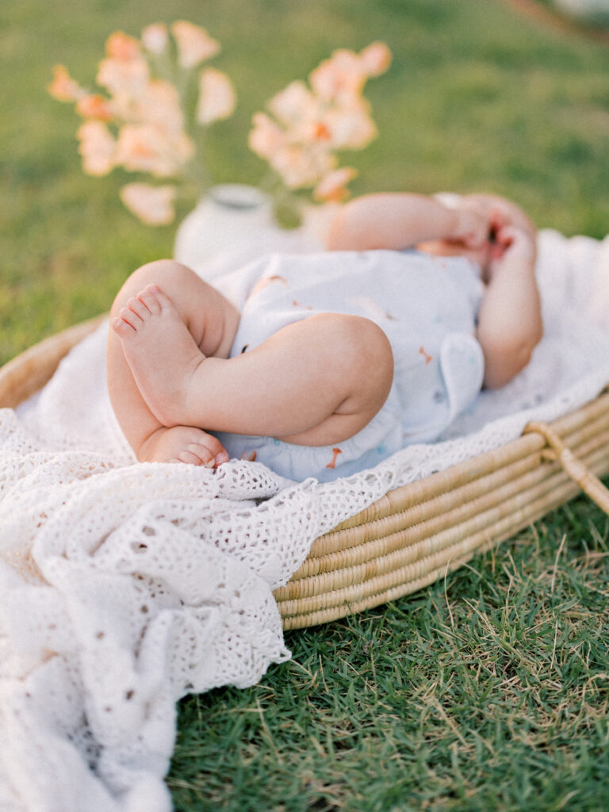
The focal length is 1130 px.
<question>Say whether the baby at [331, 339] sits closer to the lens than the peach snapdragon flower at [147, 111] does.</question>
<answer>yep</answer>
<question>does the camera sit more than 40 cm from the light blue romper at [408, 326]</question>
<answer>yep</answer>
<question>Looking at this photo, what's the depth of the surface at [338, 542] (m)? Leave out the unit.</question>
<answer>0.789</answer>
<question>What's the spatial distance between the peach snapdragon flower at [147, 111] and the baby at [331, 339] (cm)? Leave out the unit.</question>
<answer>39.9</answer>
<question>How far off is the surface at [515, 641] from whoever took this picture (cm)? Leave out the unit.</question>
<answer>80.2</answer>
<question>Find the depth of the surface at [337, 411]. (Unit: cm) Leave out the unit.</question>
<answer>80.2</answer>
